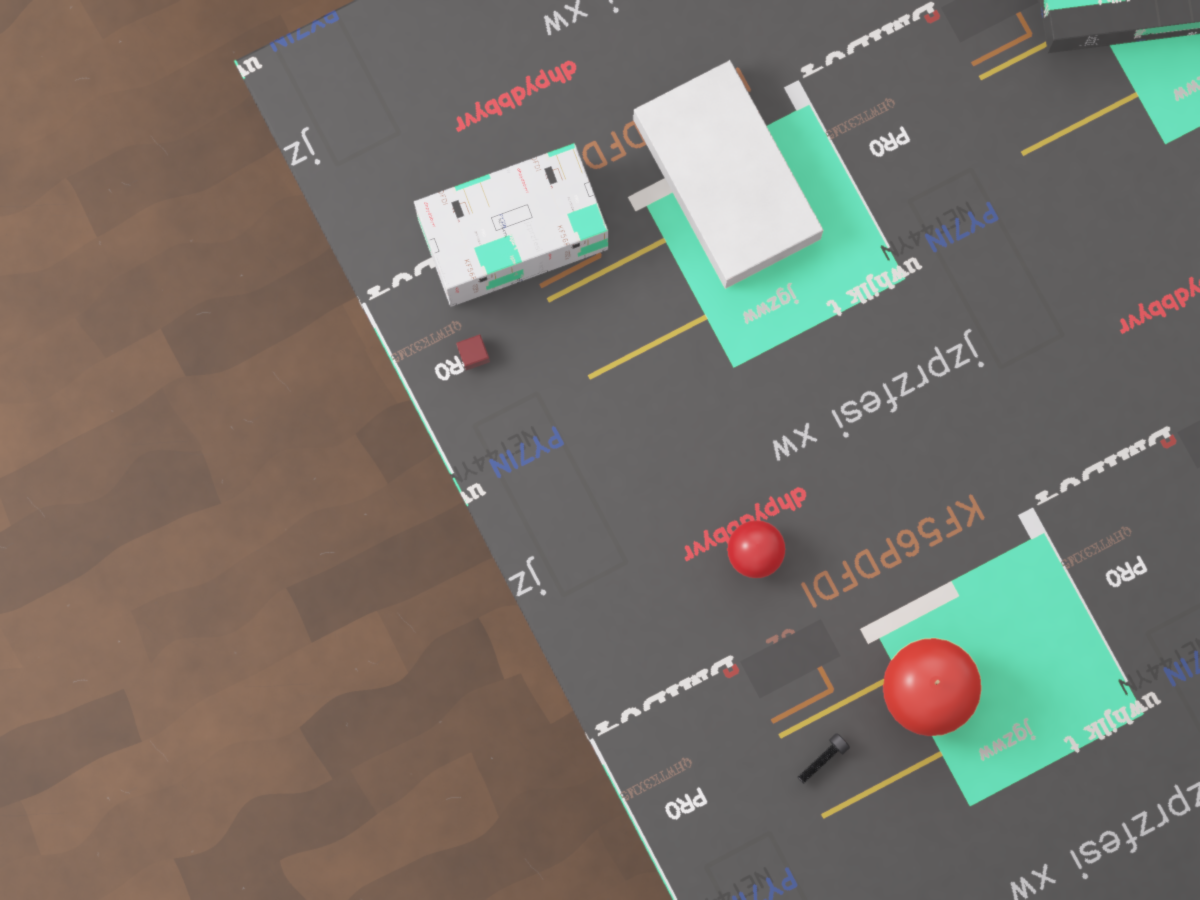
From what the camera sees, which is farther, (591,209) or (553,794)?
(553,794)

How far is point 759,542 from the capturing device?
2.60 m

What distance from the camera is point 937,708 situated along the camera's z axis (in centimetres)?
256.3

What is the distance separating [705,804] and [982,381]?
381mm

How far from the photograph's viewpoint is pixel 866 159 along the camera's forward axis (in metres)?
2.69

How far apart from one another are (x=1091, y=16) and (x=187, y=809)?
1151 millimetres

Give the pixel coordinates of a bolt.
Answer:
[826, 756]

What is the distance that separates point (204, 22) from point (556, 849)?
0.85 meters

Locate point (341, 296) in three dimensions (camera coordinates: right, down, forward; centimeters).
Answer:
(-24.3, -14.4, 331.5)

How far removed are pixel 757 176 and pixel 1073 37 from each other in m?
0.26

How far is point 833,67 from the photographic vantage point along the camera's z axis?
2701 mm

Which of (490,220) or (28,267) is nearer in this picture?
(490,220)

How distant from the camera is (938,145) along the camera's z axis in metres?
2.69

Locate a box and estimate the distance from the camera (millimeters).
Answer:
(512, 225), 2613 millimeters

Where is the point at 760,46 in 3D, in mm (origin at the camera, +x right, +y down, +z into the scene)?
(123, -309, 2704)

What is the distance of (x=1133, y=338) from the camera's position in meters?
2.67

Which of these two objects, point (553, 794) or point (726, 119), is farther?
point (553, 794)

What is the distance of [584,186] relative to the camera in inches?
103.06

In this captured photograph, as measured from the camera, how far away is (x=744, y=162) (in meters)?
2.66
